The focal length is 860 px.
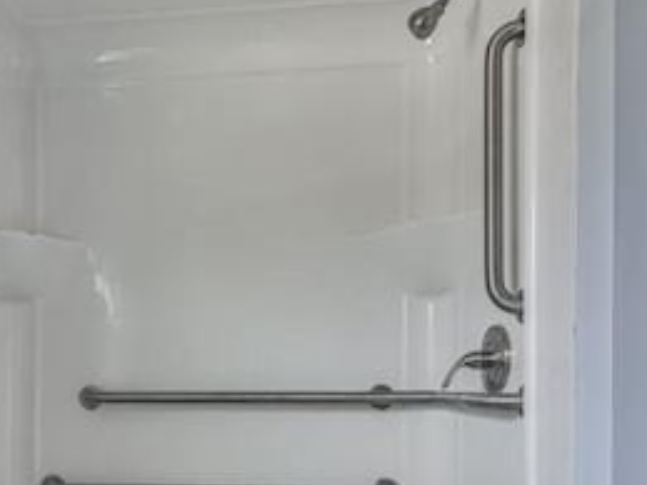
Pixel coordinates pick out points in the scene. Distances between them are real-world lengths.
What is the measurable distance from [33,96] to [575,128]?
162 centimetres

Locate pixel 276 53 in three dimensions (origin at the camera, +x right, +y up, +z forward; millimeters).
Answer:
(-146, 529, 2513)

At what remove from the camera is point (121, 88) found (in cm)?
251

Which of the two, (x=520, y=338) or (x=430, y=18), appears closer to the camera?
(x=520, y=338)

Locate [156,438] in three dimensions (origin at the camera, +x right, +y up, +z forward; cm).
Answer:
(-48, -56, 239)

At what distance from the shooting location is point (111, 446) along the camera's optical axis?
93.7 inches

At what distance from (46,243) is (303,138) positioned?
30.9 inches

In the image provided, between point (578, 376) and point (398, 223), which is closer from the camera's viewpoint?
point (578, 376)

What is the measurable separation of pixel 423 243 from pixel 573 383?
2.77 ft

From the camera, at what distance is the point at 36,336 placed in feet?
7.93

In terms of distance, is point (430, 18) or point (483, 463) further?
point (430, 18)

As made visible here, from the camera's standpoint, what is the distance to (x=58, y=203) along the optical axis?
247 centimetres

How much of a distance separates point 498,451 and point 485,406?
0.10 m

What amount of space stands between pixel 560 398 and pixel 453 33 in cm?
114

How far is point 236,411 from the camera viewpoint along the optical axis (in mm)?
2394

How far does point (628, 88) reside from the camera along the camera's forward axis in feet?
4.65

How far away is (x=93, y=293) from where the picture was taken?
2.43 m

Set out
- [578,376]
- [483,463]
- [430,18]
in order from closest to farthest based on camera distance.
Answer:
[578,376] < [483,463] < [430,18]

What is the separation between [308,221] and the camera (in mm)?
2474

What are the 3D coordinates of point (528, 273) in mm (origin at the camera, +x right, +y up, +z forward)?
(337, -58, 1513)

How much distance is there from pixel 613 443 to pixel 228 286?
1313 millimetres

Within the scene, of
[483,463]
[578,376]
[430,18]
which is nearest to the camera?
[578,376]

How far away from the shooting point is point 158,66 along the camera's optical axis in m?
2.51
